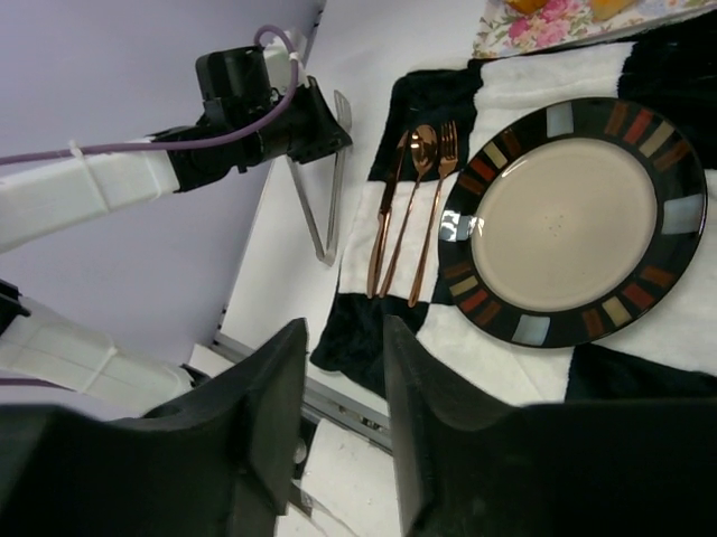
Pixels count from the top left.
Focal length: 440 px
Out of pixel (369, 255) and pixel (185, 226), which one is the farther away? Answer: pixel (185, 226)
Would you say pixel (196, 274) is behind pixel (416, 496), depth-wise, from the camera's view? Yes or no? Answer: yes
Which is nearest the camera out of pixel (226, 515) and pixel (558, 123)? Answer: pixel (226, 515)
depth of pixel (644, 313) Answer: ~30.4 cm
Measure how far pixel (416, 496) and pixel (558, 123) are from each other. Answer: ~39.6 cm
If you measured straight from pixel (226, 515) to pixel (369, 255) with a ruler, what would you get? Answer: ~47.8 cm
